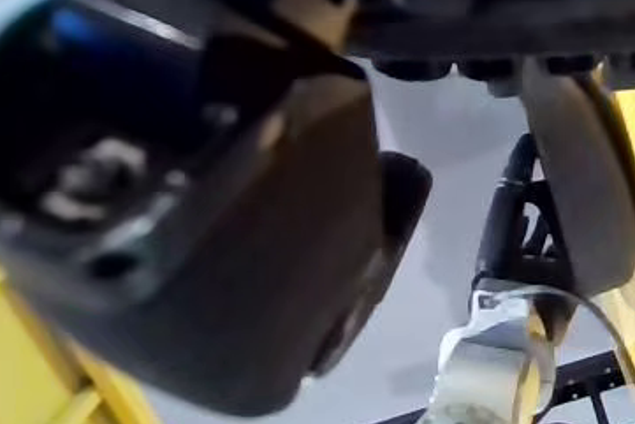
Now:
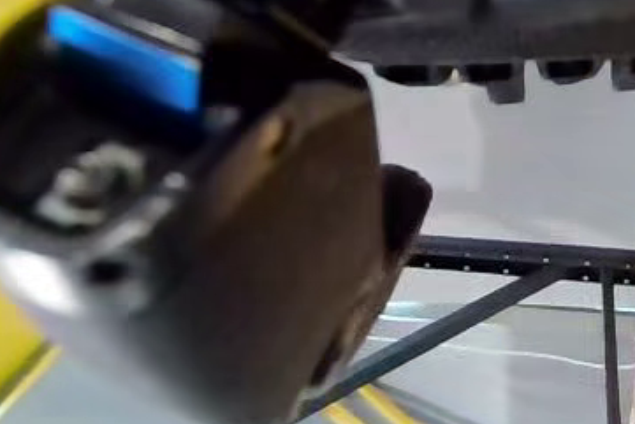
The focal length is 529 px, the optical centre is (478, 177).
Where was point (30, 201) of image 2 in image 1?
on the gripper
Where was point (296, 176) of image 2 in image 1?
on the gripper
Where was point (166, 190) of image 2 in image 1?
on the gripper
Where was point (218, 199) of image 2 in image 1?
on the gripper
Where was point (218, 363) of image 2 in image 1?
on the gripper
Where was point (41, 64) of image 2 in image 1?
on the gripper
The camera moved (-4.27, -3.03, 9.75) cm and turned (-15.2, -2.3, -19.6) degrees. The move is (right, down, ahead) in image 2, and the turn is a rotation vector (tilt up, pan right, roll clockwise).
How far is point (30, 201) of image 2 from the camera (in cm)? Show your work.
Same point in image 1: it moves with the camera, so can't triangulate
Depth by eye ≈ 4.8 cm
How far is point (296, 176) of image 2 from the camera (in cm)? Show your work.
Same point in image 1: it moves with the camera, so can't triangulate
Depth by eye ≈ 6.1 cm
